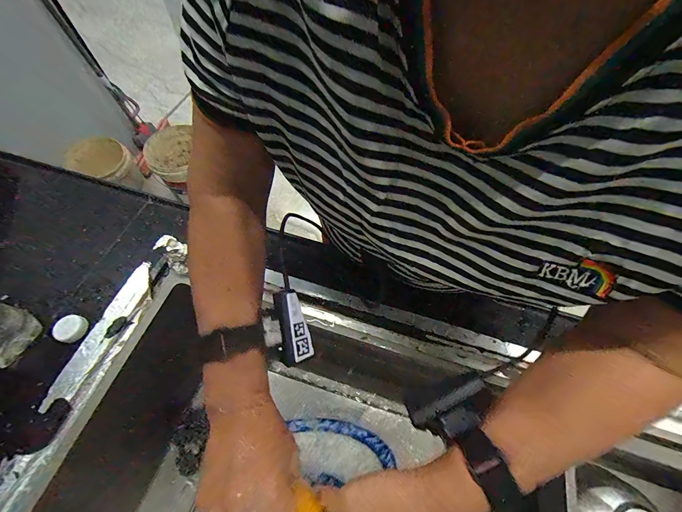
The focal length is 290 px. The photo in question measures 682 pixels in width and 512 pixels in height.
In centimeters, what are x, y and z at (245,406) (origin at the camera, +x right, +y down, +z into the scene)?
(-8.0, 12.6, 24.5)

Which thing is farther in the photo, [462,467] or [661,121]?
[462,467]

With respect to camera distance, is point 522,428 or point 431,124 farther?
point 522,428

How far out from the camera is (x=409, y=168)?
0.659ft

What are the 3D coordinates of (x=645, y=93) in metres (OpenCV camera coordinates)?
(0.131, -0.070, 0.126)

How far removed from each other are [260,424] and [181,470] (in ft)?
1.08

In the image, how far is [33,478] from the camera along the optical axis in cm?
29.3

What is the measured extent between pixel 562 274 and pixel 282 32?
22.6 cm

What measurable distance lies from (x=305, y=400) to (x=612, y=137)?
0.51m

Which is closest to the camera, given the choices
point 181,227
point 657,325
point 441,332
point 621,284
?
point 621,284

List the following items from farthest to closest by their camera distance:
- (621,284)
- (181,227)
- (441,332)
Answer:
(181,227)
(441,332)
(621,284)

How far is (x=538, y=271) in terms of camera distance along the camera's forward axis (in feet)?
0.64

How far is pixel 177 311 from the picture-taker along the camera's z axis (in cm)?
39.8

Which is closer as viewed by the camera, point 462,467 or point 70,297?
point 462,467

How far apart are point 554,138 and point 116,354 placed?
464 millimetres

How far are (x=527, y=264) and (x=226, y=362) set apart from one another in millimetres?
242

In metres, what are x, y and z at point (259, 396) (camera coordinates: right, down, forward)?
(-0.070, 0.120, 0.251)

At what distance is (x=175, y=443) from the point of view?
1.456ft

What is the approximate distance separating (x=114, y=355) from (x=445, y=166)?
413mm

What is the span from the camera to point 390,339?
1.201 ft

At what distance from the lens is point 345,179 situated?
8.49 inches

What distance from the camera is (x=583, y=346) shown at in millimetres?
223

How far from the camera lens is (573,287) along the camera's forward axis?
189 millimetres
